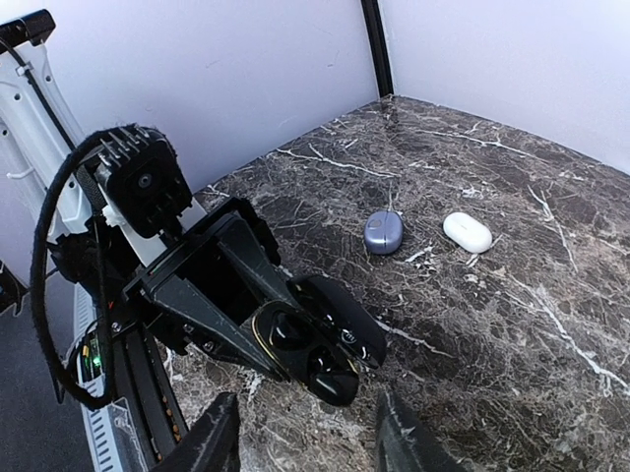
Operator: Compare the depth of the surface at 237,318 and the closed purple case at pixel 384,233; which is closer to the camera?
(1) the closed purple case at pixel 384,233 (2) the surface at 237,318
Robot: 2
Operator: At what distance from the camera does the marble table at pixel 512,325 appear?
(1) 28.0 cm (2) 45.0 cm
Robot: 1
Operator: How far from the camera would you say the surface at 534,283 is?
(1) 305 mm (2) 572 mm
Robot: 1
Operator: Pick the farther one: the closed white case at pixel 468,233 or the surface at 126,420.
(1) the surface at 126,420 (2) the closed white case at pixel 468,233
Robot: 2
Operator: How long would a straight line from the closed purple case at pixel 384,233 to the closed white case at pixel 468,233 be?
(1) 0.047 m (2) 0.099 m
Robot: 2
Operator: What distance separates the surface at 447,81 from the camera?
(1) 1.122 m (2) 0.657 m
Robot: 2
